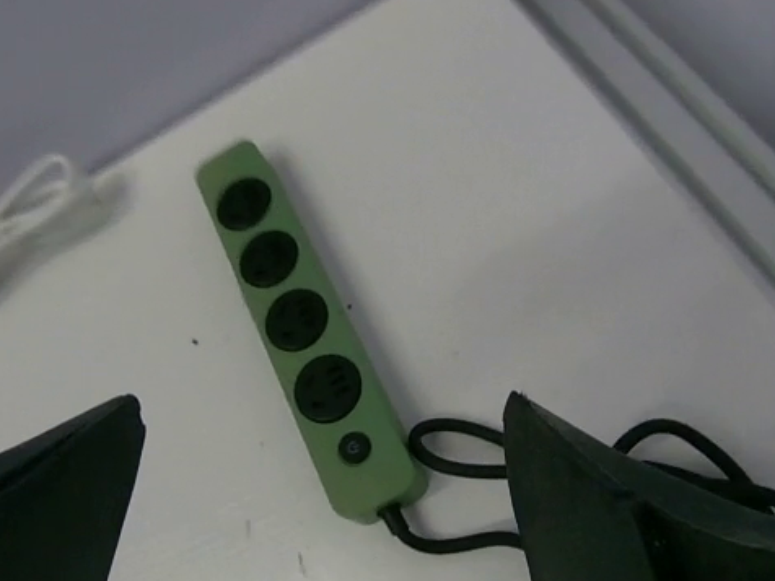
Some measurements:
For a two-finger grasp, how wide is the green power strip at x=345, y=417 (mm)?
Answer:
46
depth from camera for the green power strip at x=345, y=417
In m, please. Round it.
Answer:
0.32
